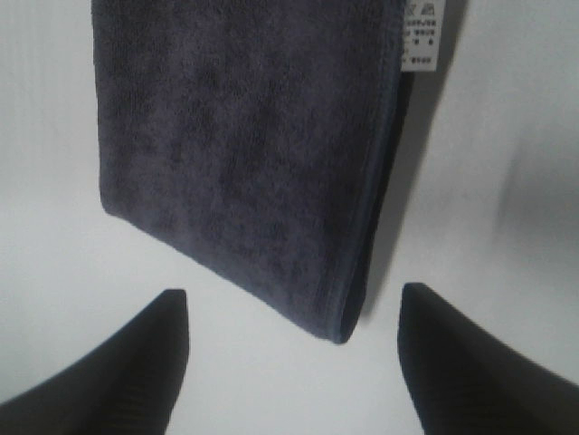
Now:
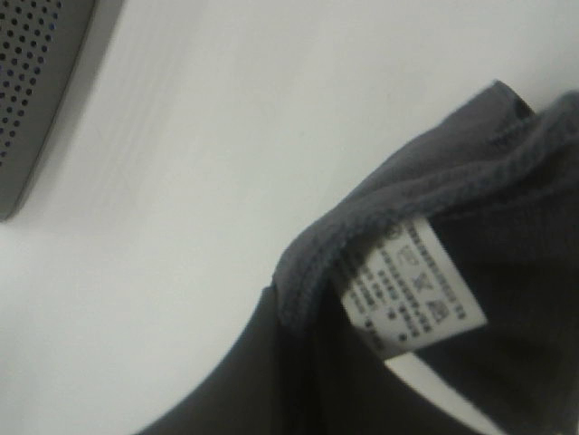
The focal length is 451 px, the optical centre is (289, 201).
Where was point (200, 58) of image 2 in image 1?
out of view
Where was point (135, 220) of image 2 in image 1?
[57, 148]
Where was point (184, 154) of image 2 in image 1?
[70, 38]
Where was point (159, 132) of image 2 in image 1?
[37, 21]
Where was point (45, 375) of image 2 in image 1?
[51, 346]
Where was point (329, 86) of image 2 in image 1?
out of view
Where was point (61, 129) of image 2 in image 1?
out of view
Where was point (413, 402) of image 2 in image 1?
on the gripper
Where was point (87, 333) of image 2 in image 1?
[67, 294]
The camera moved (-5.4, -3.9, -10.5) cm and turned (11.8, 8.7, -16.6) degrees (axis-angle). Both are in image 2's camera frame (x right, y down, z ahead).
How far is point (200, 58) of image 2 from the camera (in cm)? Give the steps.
Same point in image 1: out of view, so can't triangulate
Estimated depth ≈ 36.0 cm
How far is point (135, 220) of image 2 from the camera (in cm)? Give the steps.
Same point in image 1: (57, 148)
Lens distortion: small
Corrected for the turn = (57, 148) rotated by (-11.8, -8.7, 16.6) degrees = (-17, 160)
Parallax in x = -17 - 135 = -152 px
Pixels from centre = -17 - 289 = -306 px
Depth = (focal length * move right - pixels from centre * move ahead) / parallax = (451 * (-5.4) - (-306) * (-10.5)) / (-152) = (-2435.4 - 3213) / (-152) = -5648.4 / (-152) = 37.2 cm
